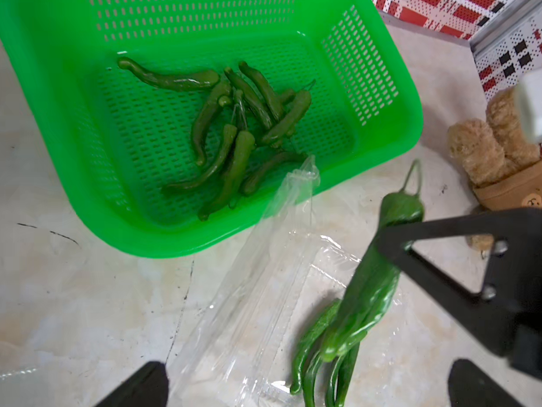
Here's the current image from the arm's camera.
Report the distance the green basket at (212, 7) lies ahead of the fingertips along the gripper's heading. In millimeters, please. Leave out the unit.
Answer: 350
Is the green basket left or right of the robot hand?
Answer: left
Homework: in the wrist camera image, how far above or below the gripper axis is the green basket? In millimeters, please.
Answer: up 127
